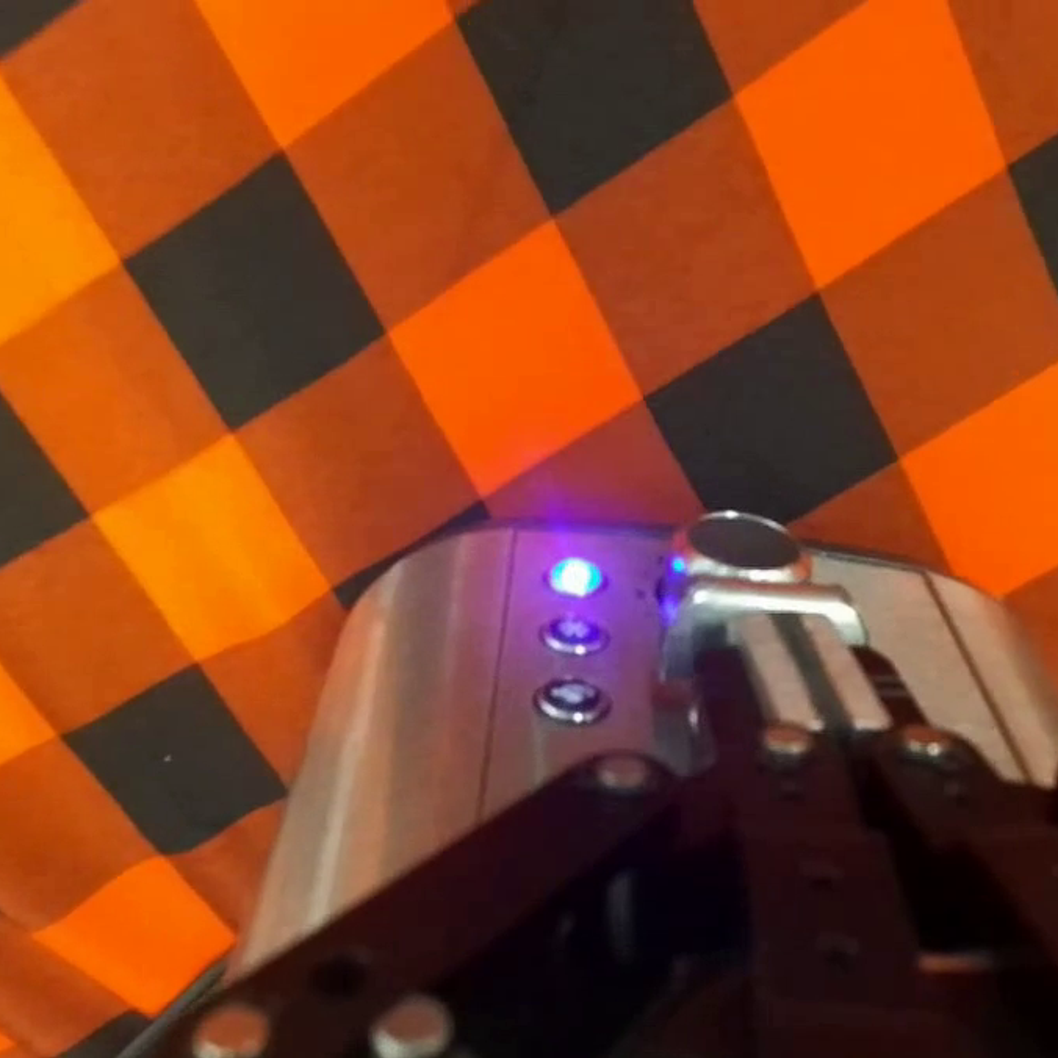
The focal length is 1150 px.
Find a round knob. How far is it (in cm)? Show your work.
Location: (731, 545)
Edges: (673, 542), (804, 550)
Size in the image = sqrt((804 - 673)^2 + (550 - 542)^2) = 131 px
True size ≈ 2.1 cm
Depth = focal length * true size / size in the image = 1150 * 2.1 / 131 = 18.4 cm
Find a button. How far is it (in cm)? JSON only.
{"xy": [572, 701], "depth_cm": 18.3}
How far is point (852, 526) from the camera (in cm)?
24.6
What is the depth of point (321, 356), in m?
0.24
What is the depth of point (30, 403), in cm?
24.7
